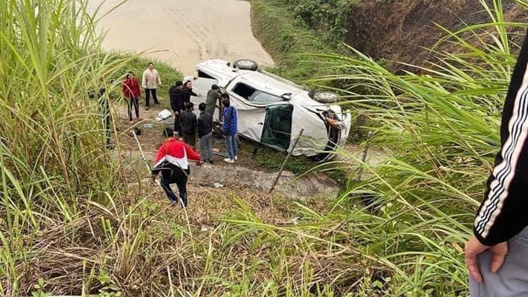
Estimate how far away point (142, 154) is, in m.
3.348
